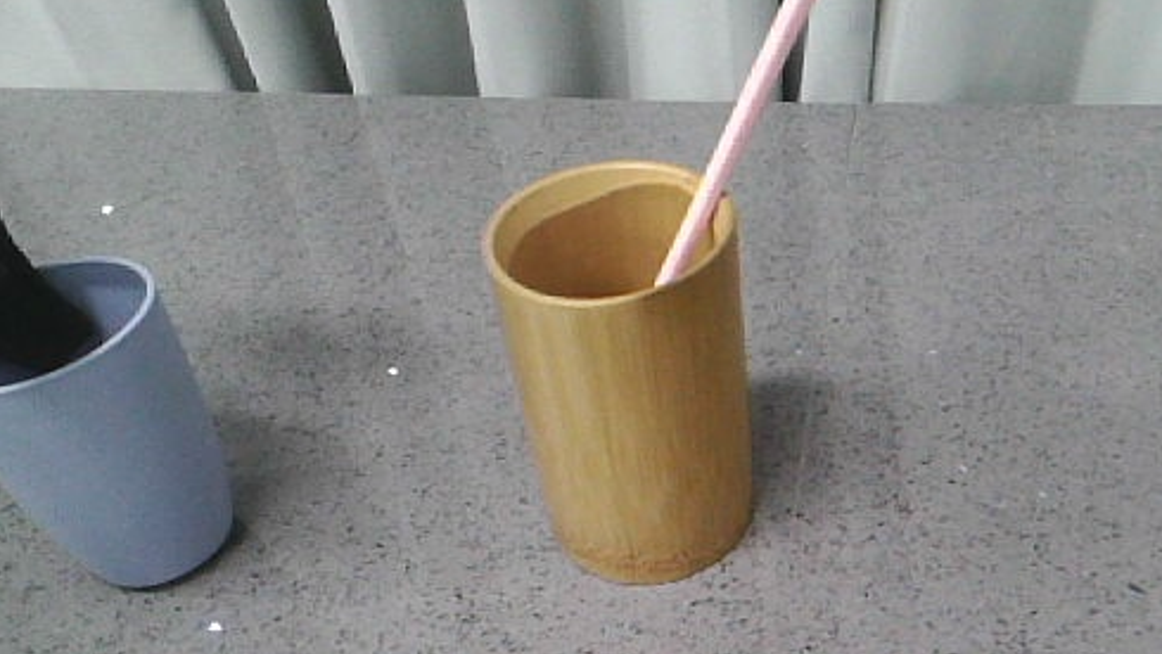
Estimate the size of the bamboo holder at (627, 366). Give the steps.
Real size ≈ 14.6 cm
Edges: (593, 164), (690, 572)
Size in the image = √((690 − 593)² + (572 − 164)²) = 419 px
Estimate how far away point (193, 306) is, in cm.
57.5
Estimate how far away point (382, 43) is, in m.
0.724
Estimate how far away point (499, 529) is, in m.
0.450
